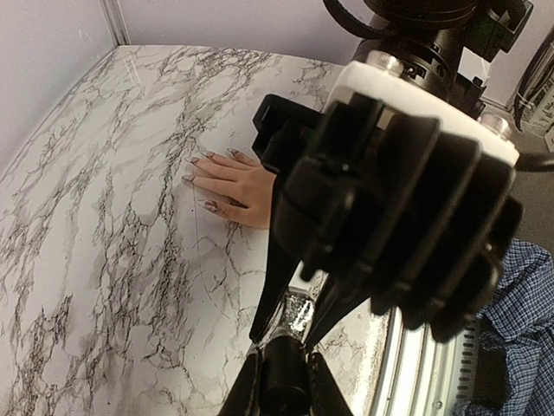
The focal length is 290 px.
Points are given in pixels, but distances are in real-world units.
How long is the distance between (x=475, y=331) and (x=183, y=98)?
57.8 centimetres

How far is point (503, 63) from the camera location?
0.439 m

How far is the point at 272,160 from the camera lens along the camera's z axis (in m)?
0.110

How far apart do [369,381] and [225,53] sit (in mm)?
627

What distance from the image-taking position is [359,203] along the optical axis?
0.115ft

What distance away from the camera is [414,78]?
0.362ft

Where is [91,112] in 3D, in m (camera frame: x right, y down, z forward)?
(-0.374, -0.199, 0.465)

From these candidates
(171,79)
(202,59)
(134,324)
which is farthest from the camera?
(202,59)

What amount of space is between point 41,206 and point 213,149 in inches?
12.03

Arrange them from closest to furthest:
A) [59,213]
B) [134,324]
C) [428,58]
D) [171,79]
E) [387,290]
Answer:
[387,290] → [428,58] → [134,324] → [59,213] → [171,79]

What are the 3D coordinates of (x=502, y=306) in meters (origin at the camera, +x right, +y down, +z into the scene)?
(0.256, 0.107, 0.262)

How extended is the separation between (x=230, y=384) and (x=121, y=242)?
8.73 inches

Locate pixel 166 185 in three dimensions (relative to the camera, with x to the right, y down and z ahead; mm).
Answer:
(-160, -39, 382)

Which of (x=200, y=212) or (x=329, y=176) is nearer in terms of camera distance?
(x=329, y=176)

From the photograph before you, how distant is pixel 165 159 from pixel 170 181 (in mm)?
43

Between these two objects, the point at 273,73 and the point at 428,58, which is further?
the point at 273,73

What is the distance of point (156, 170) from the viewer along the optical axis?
0.395 meters

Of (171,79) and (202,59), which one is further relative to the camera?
(202,59)

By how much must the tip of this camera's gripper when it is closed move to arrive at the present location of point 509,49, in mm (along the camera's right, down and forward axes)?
(137, -153, 28)

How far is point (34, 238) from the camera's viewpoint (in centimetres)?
33.5

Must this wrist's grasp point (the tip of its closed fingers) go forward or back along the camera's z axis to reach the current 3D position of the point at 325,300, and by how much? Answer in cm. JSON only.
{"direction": "forward", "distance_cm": 2.2}

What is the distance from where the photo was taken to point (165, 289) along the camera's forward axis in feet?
1.030

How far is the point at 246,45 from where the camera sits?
1.962 ft

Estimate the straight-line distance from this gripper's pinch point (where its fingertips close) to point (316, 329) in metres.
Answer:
0.028

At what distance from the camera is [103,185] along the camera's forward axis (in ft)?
1.254

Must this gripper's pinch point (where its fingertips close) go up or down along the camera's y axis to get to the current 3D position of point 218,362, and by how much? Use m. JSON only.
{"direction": "down", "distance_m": 0.104}

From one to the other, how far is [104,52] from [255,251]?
678 millimetres
